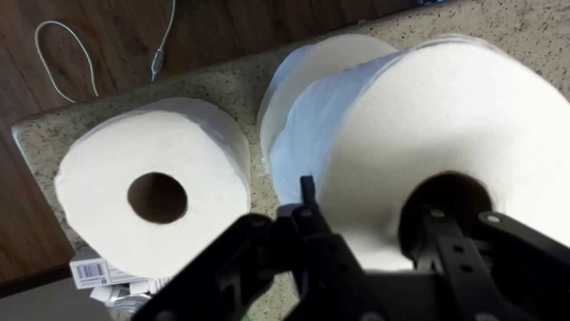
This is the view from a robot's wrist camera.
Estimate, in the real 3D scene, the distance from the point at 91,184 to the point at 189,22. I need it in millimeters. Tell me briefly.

Around 1022 millimeters, point to point.

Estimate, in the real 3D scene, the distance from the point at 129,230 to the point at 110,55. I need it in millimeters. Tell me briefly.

Around 1079 millimeters, point to point.

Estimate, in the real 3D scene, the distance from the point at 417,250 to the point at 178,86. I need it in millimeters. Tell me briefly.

Around 290 millimeters, point to point.

